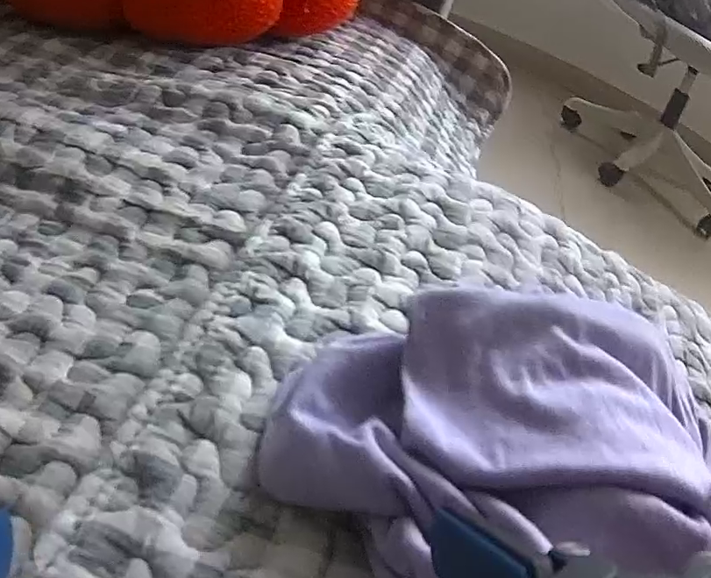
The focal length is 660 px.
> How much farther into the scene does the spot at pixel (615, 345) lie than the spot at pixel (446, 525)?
The depth offset of the spot at pixel (615, 345) relative to the spot at pixel (446, 525) is 10.6 cm.
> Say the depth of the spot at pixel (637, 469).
The camera sees the spot at pixel (637, 469) at a depth of 19.1 cm.
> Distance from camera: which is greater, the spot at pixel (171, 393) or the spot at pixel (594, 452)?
Of the spot at pixel (171, 393) and the spot at pixel (594, 452), the camera is farther from the spot at pixel (171, 393).
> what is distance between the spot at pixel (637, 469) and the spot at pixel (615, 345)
Going straight from the spot at pixel (637, 469) to the spot at pixel (615, 345) covers 6.8 cm.
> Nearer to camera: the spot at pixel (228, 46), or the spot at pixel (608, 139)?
Between the spot at pixel (228, 46) and the spot at pixel (608, 139), the one that comes first in depth is the spot at pixel (228, 46).
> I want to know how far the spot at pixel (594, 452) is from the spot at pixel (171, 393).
distance from the spot at pixel (594, 452) to the spot at pixel (171, 393) is roughly 14.9 cm
